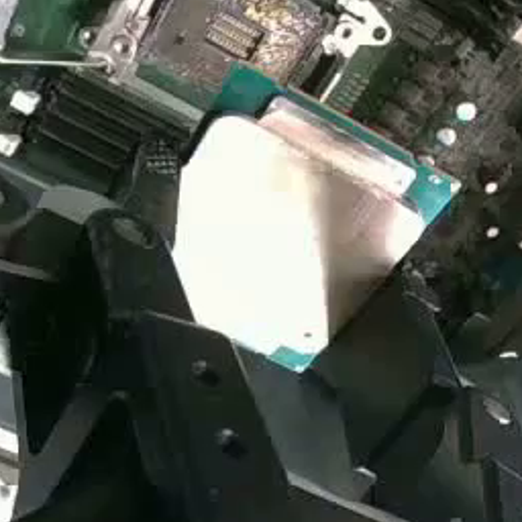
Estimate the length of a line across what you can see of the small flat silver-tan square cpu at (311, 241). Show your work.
Real span ≈ 4.2 cm
Endpoints: (180, 169), (382, 281)
Span in the image = √((382 - 180)² + (281 - 169)²) = 231 px
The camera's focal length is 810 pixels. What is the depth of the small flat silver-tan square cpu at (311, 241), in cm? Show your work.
Distance from the camera = focal length × real span / span in the image = 810 × 4.2 / 231 = 14.7 cm
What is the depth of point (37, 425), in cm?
10.4
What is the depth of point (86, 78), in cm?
31.7
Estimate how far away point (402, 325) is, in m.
0.138
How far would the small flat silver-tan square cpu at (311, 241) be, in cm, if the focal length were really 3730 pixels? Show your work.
Distance from the camera = focal length × real span / span in the image = 3730 × 4.2 / 231 = 67.8 cm
